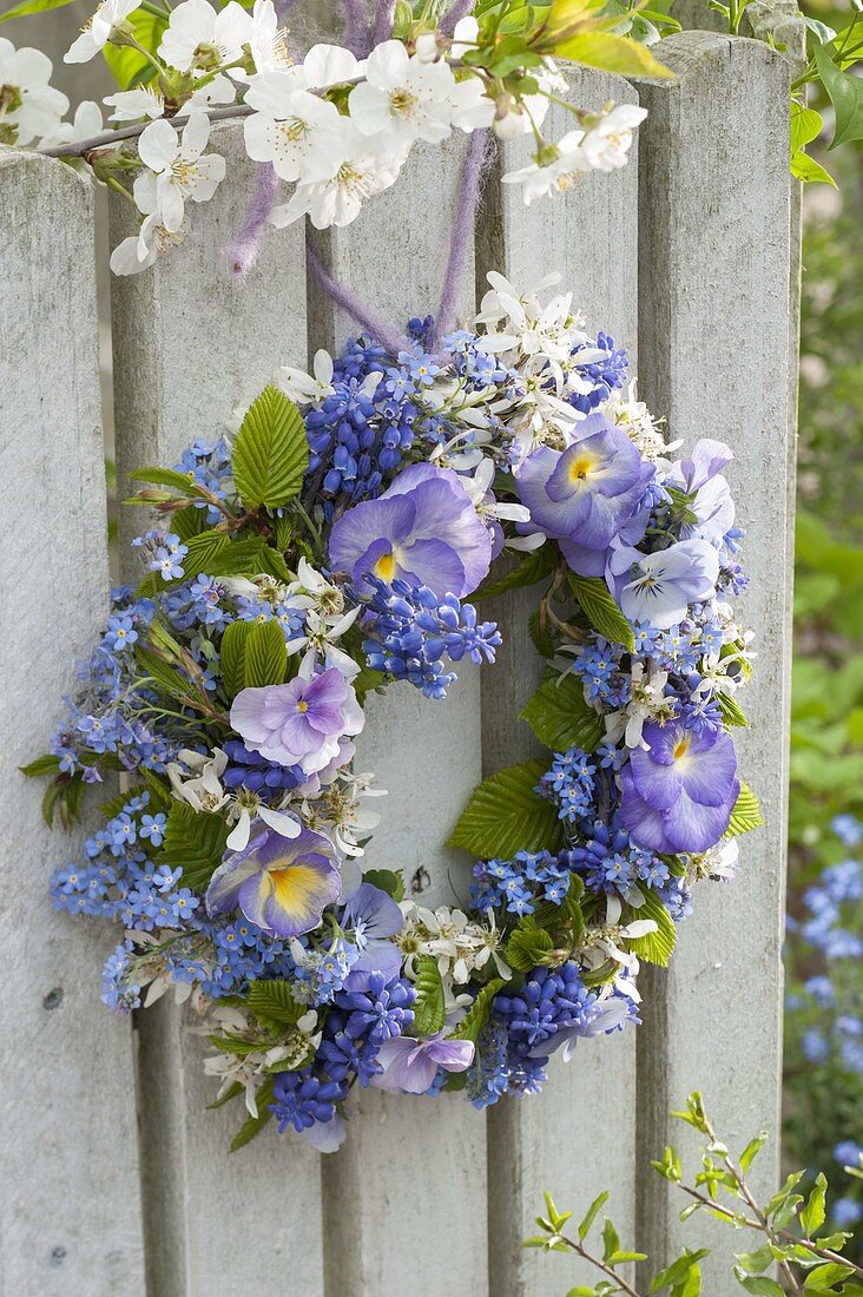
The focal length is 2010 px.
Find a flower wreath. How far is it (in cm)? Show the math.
Position in the image: (357, 618)
Edges: (241, 1143), (565, 300)
Size in the image = √((565 - 241)² + (1143 - 300)²) = 903 px
Real size ≈ 30.7 cm
Depth = focal length · real size / size in the image = 2010 · 30.7 / 903 = 68.3 cm
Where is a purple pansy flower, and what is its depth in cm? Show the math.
Position in the image: (415, 534)
Edges: (331, 534), (491, 535)
Size in the image = √((491 - 331)² + (535 - 534)²) = 160 px
Real size ≈ 5.2 cm
Depth = focal length · real size / size in the image = 2010 · 5.2 / 160 = 65.3 cm
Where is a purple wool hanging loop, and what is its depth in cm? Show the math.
Position in the image: (462, 229)
Edges: (436, 342), (483, 130)
Size in the image = √((483 - 436)² + (342 - 130)²) = 217 px
Real size ≈ 7.6 cm
Depth = focal length · real size / size in the image = 2010 · 7.6 / 217 = 70.4 cm
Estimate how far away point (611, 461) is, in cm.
68.0
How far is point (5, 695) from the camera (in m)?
0.680
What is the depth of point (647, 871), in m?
0.718
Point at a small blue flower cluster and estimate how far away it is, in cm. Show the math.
Position in the image: (344, 1051)
Edges: (280, 1130), (403, 978)
Size in the image = √((403 - 280)² + (1130 - 978)²) = 196 px
Real size ≈ 6.8 cm
Depth = focal length · real size / size in the image = 2010 · 6.8 / 196 = 69.7 cm
